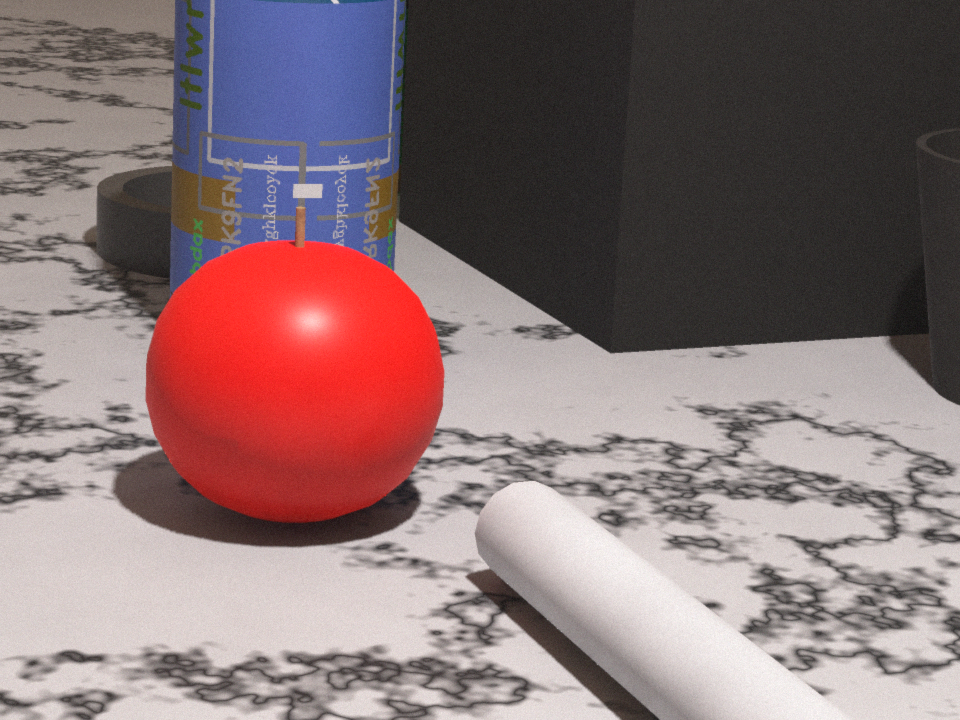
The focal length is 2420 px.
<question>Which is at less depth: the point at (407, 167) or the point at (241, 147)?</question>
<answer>The point at (241, 147)</answer>
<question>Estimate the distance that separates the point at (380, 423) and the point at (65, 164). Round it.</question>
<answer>Approx. 49 cm</answer>
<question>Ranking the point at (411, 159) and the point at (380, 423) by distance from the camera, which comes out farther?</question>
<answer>The point at (411, 159)</answer>
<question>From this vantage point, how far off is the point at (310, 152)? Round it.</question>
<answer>Approx. 76 cm</answer>
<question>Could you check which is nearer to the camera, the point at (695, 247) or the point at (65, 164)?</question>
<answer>The point at (695, 247)</answer>
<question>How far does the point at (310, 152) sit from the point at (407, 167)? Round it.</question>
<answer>Approx. 21 cm</answer>
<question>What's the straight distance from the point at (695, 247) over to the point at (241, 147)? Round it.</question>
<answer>Approx. 16 cm</answer>
